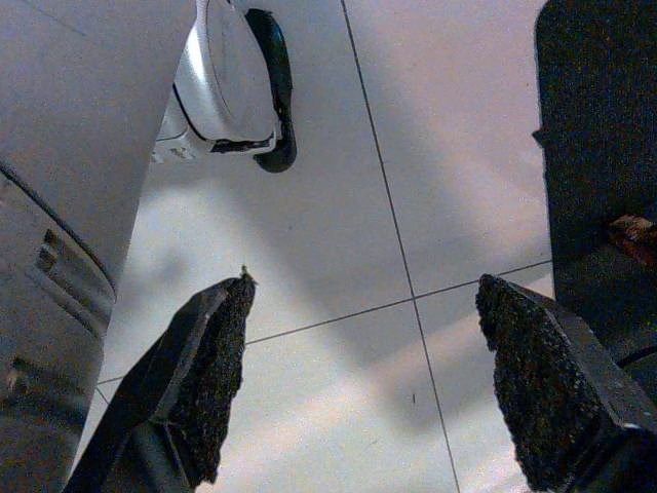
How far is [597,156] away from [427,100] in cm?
27.7

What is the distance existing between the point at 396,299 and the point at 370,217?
0.509ft

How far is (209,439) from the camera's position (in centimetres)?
8.0

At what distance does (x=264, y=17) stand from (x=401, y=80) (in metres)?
0.193

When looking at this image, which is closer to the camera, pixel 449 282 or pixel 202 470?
pixel 202 470

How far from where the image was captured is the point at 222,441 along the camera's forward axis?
88mm

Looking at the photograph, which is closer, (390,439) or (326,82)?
(326,82)

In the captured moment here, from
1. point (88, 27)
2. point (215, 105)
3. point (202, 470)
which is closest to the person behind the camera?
point (202, 470)

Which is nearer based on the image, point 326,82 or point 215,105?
point 215,105

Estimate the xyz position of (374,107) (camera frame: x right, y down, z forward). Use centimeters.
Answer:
(6.2, -18.3, 56.6)

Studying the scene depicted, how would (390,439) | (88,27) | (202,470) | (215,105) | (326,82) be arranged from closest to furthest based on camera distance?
(202,470)
(88,27)
(215,105)
(326,82)
(390,439)

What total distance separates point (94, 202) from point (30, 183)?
1.5 centimetres

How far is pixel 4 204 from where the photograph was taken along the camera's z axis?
3.32 inches

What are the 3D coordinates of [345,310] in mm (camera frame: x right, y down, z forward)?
(28, 114, 688)

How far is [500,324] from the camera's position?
4.06 inches

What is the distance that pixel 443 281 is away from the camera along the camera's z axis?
68.9 centimetres

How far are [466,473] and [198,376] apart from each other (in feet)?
3.012

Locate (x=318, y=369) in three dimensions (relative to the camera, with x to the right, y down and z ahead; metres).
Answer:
(-0.017, 0.223, 0.727)

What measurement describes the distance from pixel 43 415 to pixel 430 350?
72.4 cm

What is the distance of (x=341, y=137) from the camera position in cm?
57.8

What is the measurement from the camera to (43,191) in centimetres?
9.5

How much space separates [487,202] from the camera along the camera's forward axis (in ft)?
2.082

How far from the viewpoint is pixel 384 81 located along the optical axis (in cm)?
55.4
